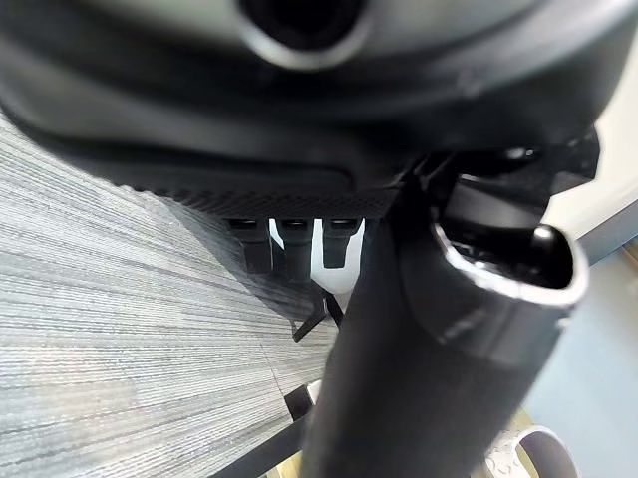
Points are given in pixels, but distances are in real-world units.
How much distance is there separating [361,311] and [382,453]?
4.0 cm

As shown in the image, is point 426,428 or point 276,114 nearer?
point 276,114

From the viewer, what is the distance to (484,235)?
0.234 feet

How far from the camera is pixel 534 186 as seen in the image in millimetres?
66

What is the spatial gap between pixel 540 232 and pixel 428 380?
4.4 centimetres

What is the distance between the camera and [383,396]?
0.253ft

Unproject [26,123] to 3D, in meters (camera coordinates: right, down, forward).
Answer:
(-0.049, -0.020, 0.048)

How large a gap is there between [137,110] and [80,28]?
0.039 ft

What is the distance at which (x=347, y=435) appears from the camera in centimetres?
8.7

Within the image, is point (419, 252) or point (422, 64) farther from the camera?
point (419, 252)

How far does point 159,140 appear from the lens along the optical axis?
0.053m

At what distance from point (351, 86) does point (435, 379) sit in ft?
0.204

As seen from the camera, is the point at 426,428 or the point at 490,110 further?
the point at 426,428

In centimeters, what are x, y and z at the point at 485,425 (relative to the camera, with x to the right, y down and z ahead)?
(3.7, 4.2, 7.3)

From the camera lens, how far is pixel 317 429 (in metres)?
0.097

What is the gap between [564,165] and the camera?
64 millimetres

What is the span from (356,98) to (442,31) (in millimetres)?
15

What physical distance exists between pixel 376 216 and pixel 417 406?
5.1 cm

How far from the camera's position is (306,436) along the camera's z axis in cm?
10.5

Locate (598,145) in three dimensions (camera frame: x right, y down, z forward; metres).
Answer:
(0.055, -0.022, 0.063)

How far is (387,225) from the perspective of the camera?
76mm
